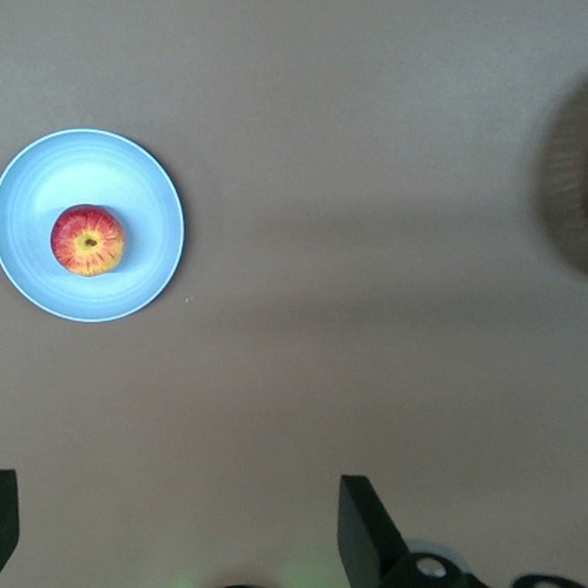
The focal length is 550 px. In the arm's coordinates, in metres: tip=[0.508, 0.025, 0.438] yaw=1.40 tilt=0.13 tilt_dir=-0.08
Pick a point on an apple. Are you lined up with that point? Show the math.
Apple: pixel (86, 237)
Where the gripper would land: (199, 271)
Error right in the image ≈ -0.107 m
Error up in the image ≈ 0.046 m
Image right, in the arm's axes = (cos(yaw), sin(yaw)) = (cos(1.40), sin(1.40)) = (0.170, 0.985)
Image up, in the arm's axes = (-sin(yaw), cos(yaw)) = (-0.985, 0.170)
Move = error right · image right + error up · image up = -0.107 · (0.170, 0.985) + 0.046 · (-0.985, 0.170) = (-0.064, -0.098) m
New position = tip + move = (0.508, 0.025) + (-0.064, -0.098) = (0.444, -0.073) m
Length of the move = √((-0.064)² + (-0.098)²) = 0.117 m
Lined up (within 0.02 m)? 0.117 ≥ 0.02, so no
